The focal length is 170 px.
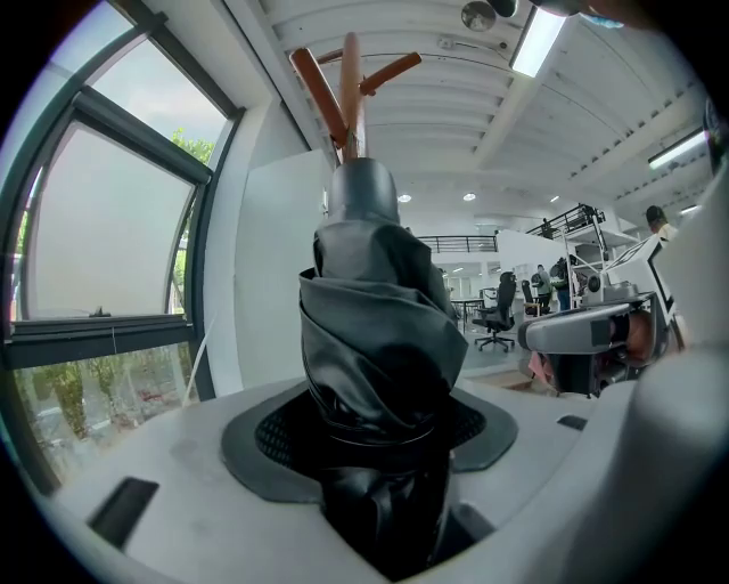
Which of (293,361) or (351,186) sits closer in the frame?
(351,186)

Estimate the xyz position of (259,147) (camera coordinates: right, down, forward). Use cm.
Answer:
(-62.1, -83.1, 72.4)

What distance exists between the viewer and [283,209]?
0.637 metres

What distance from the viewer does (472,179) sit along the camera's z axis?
1818 mm

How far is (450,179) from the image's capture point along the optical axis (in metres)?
1.861

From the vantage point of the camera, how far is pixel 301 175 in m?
0.633

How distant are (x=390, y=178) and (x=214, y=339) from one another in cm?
98.5

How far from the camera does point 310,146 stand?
54.70 inches

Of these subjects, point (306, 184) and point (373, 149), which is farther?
point (373, 149)

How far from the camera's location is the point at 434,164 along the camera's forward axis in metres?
1.716

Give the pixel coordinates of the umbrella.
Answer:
[370, 332]

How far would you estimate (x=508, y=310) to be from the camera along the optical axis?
2084mm

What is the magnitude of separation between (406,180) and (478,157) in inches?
38.05

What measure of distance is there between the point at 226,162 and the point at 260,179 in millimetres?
405

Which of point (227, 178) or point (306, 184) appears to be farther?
point (227, 178)

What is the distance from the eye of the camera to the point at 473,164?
64.59 inches

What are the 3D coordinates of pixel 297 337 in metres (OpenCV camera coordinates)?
(-0.256, 0.170, 0.604)

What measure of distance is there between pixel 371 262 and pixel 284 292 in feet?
2.064
